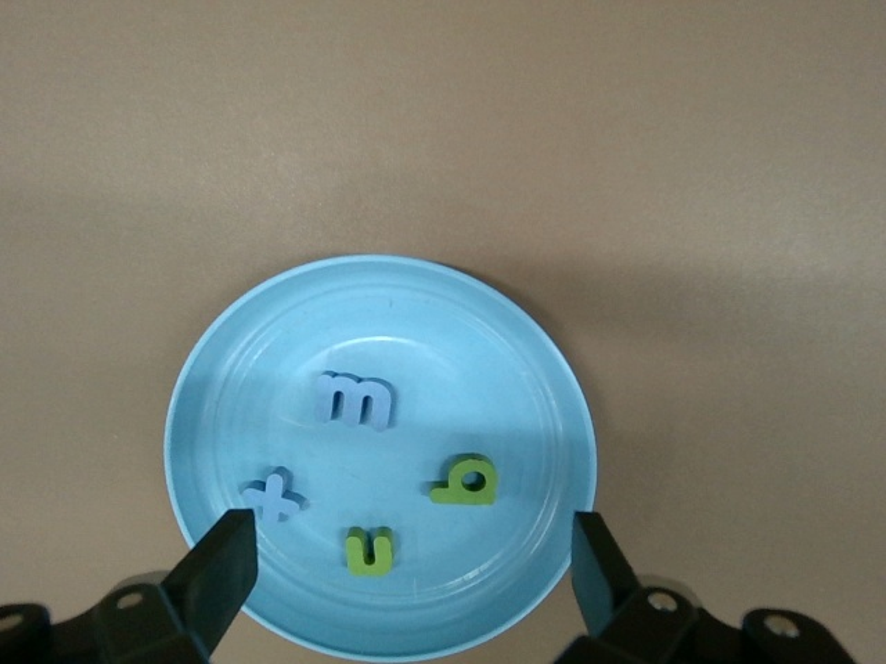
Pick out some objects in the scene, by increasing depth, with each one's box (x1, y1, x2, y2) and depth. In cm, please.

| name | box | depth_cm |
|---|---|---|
| green foam letter | [431, 454, 498, 505] | 26.6 |
| blue plate | [165, 256, 597, 661] | 26.7 |
| green foam letter | [346, 527, 393, 575] | 27.0 |

